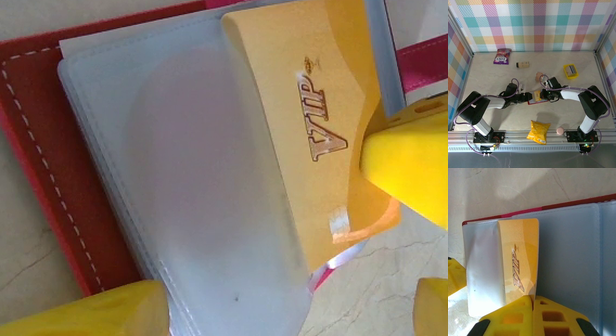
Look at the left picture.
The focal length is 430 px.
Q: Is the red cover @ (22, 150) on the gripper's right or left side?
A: Left.
